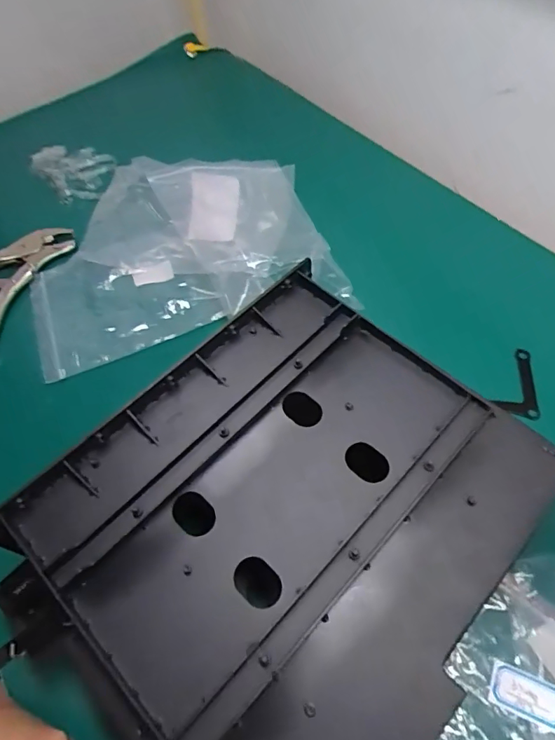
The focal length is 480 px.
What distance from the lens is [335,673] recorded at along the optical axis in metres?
0.292

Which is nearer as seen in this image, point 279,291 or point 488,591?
point 488,591

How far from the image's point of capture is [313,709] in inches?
11.07

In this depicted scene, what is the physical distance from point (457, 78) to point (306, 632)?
36.25 inches

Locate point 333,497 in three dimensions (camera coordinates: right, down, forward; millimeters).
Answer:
(41, 92, 346)

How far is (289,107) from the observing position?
811 millimetres

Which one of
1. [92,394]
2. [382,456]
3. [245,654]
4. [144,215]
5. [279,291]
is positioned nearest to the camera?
[245,654]

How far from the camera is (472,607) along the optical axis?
30.6cm

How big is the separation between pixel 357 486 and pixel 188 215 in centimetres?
41.1

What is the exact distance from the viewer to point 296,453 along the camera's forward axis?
14.54 inches

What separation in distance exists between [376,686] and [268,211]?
1.698 ft

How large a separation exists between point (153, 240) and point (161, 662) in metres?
0.486

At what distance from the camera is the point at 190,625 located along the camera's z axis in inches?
12.09

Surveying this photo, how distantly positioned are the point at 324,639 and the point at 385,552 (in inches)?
2.67

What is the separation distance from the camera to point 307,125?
0.803m

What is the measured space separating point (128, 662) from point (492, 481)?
0.895 ft

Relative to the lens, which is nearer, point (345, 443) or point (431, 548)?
point (431, 548)

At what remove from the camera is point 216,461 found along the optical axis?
37.0 cm

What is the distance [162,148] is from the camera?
0.913 metres

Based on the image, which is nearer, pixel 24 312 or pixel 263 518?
pixel 263 518

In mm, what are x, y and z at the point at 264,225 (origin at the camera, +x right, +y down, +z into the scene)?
(-17, -185, 613)

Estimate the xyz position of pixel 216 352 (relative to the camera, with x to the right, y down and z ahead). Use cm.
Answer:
(-5.4, -1.5, 42.6)

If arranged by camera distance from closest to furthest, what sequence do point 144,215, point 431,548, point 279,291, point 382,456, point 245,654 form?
1. point 245,654
2. point 431,548
3. point 382,456
4. point 279,291
5. point 144,215
